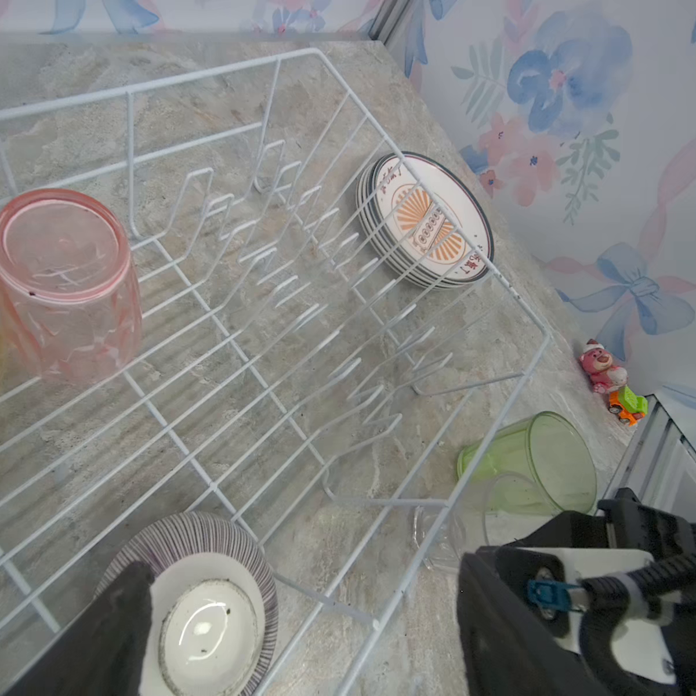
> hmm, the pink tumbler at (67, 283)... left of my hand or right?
left
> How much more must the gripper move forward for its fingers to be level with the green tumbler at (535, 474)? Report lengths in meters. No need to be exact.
0.18
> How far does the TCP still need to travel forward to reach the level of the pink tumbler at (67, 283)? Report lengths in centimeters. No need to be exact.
13
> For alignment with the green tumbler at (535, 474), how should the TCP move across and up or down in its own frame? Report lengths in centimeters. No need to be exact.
right by 20; down by 14
